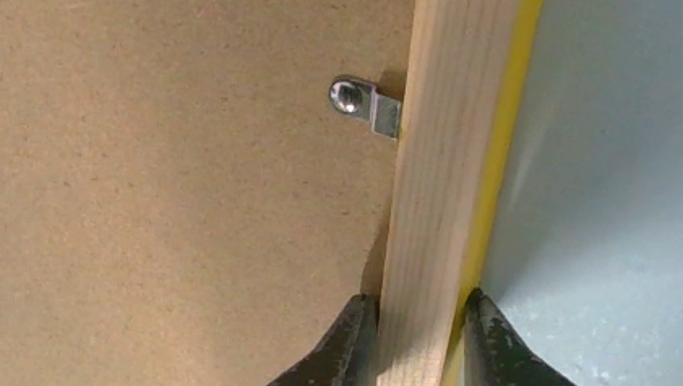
Measured from the camera, the spot at (208, 221) is 16.8 centimetres away.
Of the spot at (64, 114) and the spot at (584, 320), the shallower in depth is the spot at (584, 320).
The range from the camera to the spot at (568, 203) is 12.7 centimetres.
From where the picture was taken, the spot at (630, 383) is about 14.1 centimetres away.
From the viewpoint of this photo, the spot at (328, 302) is 16.3 centimetres away.
